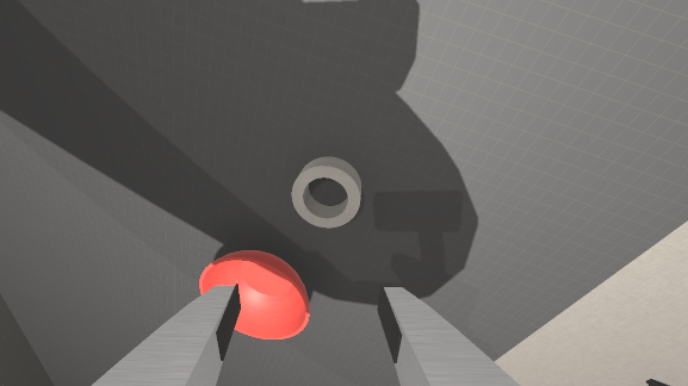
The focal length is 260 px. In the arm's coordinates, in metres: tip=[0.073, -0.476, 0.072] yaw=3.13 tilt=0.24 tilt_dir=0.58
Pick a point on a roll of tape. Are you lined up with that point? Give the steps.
Roll of tape: at (320, 210)
Going straight down, the gripper lands at: (337, 193)
Offset right in the image ≈ -0.011 m
Offset up in the image ≈ -0.010 m
Image right, in the arm's axes = (cos(yaw), sin(yaw)) = (cos(3.13), sin(3.13)) = (-1.000, 0.012)
Image up, in the arm's axes = (-sin(yaw), cos(yaw)) = (-0.012, -1.000)
Move = offset right × image right + offset up × image up = -0.011 × (-1.000, 0.012) + (-0.010) × (-0.012, -1.000) = (0.011, 0.010) m
Target = tip + move = (0.073, -0.476) + (0.011, 0.010) = (0.084, -0.466) m
Length of the move = √(0.011² + 0.010²) = 0.015 m
Lined up (within 0.02 m)? 0.015 < 0.02, so yes
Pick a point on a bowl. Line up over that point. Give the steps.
Bowl: at (261, 293)
Going straight down, the gripper lands at: (337, 193)
Offset right in the image ≈ -0.071 m
Offset up in the image ≈ -0.122 m
Image right, in the arm's axes = (cos(yaw), sin(yaw)) = (cos(3.13), sin(3.13)) = (-1.000, 0.012)
Image up, in the arm's axes = (-sin(yaw), cos(yaw)) = (-0.012, -1.000)
Move = offset right × image right + offset up × image up = -0.071 × (-1.000, 0.012) + (-0.122) × (-0.012, -1.000) = (0.072, 0.121) m
Target = tip + move = (0.073, -0.476) + (0.072, 0.121) = (0.145, -0.355) m
Length of the move = √(0.072² + 0.121²) = 0.141 m
Lined up already (within 0.02 m)? 0.141 ≥ 0.02, so no
